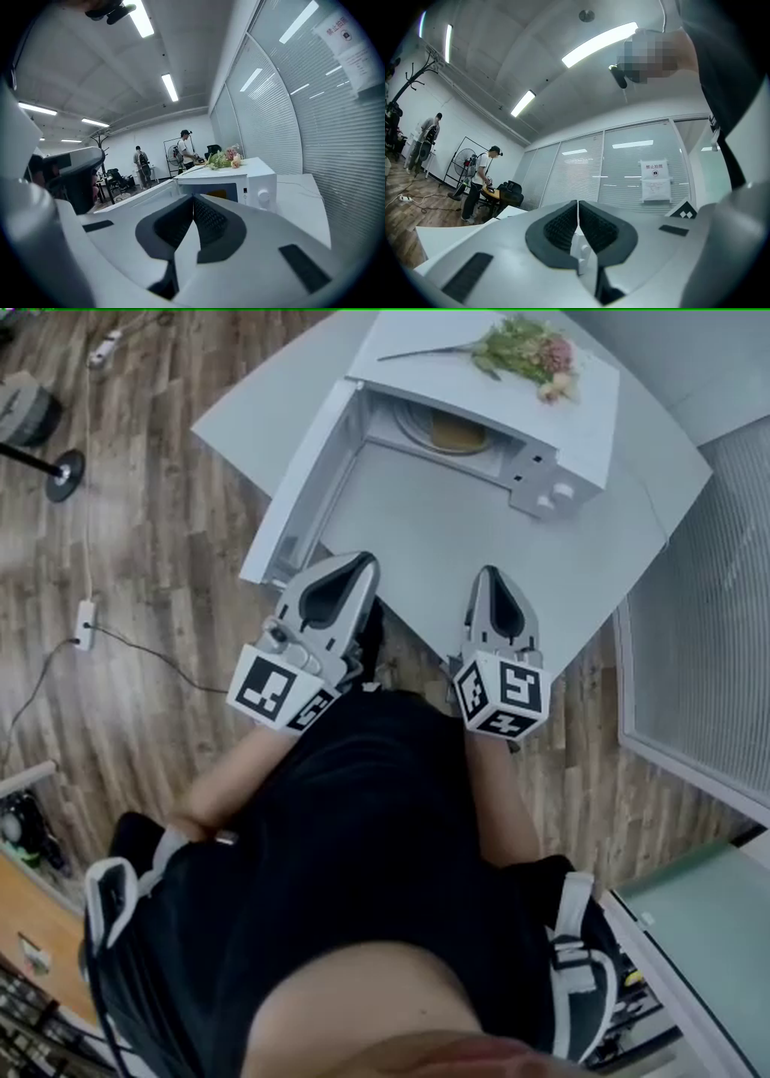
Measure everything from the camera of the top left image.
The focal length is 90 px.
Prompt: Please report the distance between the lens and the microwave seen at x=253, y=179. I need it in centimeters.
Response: About 27.7 centimeters

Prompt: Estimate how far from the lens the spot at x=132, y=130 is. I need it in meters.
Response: About 4.673 meters

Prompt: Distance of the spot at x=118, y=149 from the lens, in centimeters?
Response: About 468.4 centimeters

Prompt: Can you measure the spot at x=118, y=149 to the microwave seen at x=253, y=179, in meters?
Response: About 6.512 meters

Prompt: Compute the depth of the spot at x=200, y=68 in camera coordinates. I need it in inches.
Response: About 97.5 inches

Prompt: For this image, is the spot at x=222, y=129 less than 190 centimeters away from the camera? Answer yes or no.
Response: No

